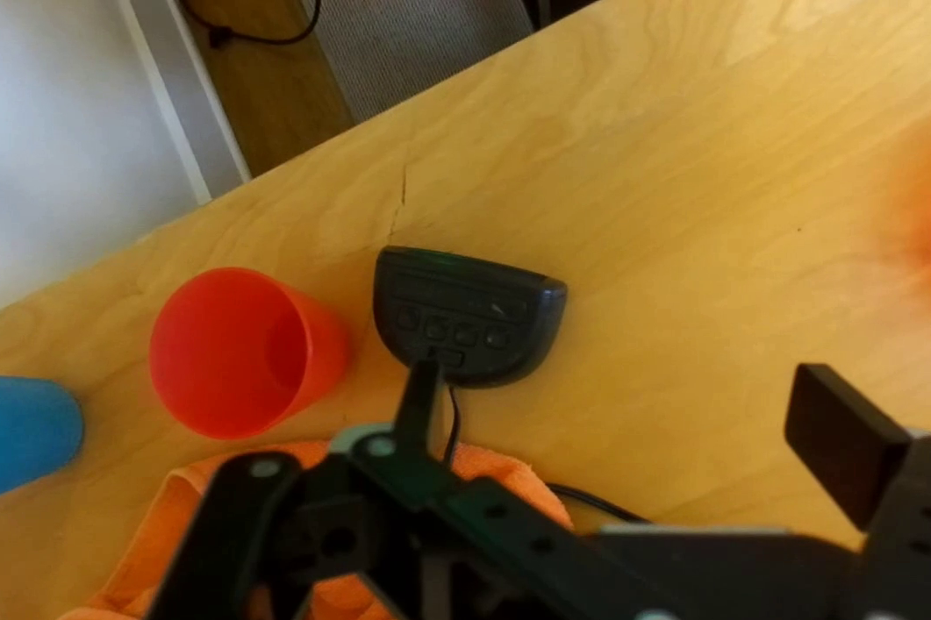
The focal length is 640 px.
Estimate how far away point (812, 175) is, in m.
0.338
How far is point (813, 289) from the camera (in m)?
0.336
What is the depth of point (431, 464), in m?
0.110
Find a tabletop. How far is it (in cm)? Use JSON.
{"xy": [673, 264], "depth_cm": 34.5}
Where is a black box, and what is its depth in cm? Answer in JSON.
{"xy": [471, 308], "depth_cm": 31.5}
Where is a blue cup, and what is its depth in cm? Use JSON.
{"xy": [10, 438], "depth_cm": 32.2}
